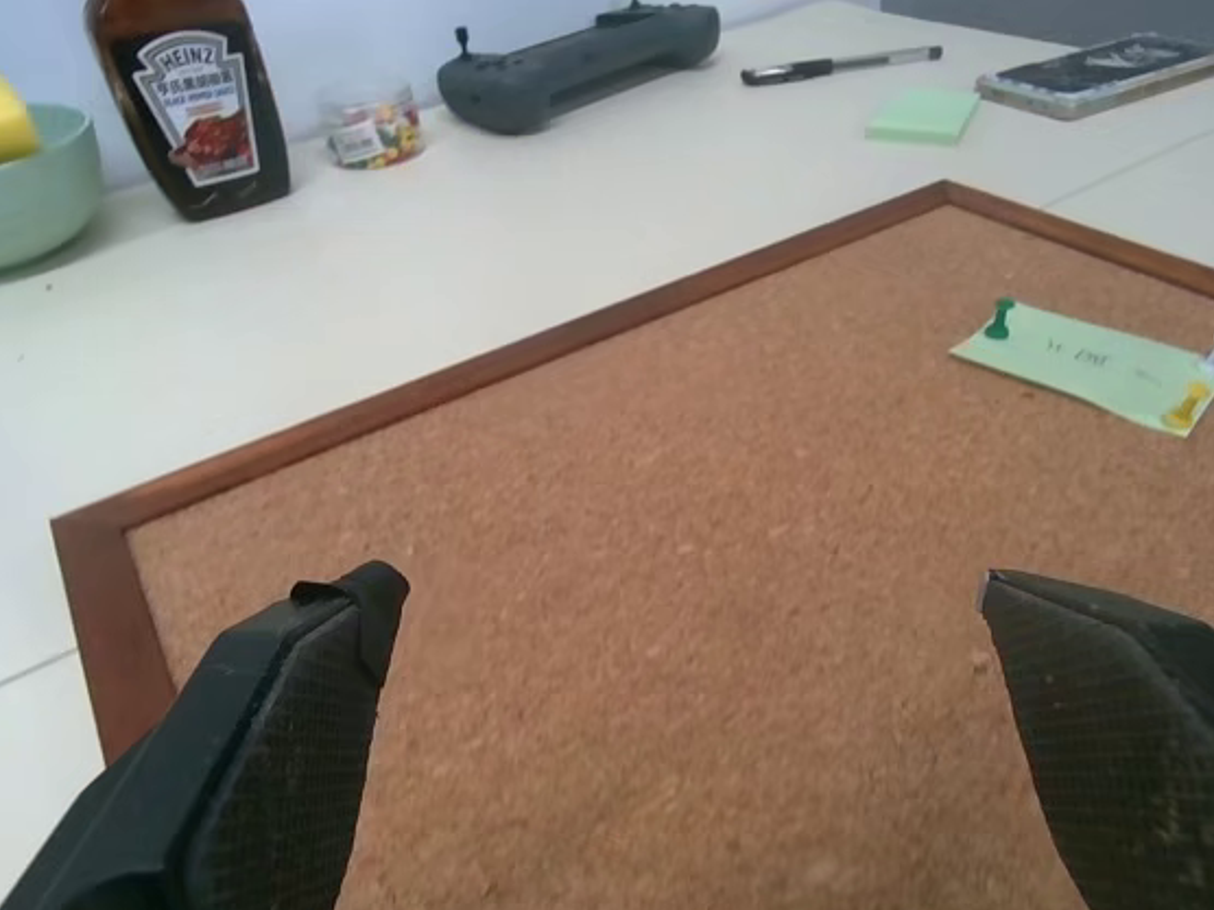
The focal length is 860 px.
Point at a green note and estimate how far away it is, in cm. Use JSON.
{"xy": [933, 116], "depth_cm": 51.4}
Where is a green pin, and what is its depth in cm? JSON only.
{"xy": [996, 332], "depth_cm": 30.4}
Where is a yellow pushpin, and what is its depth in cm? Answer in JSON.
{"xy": [1180, 420], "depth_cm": 25.6}
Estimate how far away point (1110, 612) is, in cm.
7.9
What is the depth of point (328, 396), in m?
0.32
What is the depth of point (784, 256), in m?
0.36
